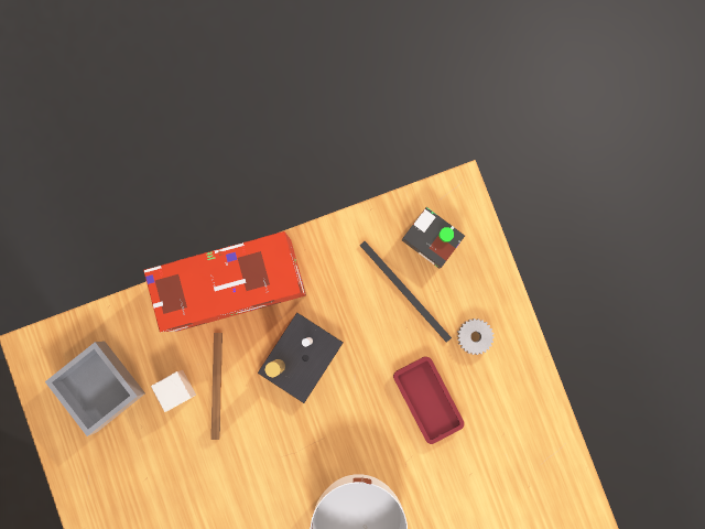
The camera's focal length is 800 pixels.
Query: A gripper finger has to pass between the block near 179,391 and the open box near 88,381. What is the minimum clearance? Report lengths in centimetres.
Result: 1.9
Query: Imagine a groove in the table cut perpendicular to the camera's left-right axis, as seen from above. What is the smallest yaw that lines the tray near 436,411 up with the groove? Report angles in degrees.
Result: 27
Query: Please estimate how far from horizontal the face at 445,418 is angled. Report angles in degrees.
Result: 0
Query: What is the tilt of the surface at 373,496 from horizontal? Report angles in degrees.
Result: 0
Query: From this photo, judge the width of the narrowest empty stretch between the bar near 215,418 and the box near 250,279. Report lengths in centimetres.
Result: 1.4
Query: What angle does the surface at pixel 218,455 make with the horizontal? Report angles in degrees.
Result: 0
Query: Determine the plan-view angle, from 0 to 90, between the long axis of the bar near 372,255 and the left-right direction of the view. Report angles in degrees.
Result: 48
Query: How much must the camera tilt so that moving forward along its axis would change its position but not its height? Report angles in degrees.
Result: 86
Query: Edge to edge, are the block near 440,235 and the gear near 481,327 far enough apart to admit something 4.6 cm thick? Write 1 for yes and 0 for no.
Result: 1
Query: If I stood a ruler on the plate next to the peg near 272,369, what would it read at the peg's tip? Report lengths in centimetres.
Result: 6.9
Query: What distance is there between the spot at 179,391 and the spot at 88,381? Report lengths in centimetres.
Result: 12.4
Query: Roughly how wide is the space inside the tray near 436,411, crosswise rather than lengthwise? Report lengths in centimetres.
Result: 4.3
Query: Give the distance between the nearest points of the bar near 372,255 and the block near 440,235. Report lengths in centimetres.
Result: 3.5
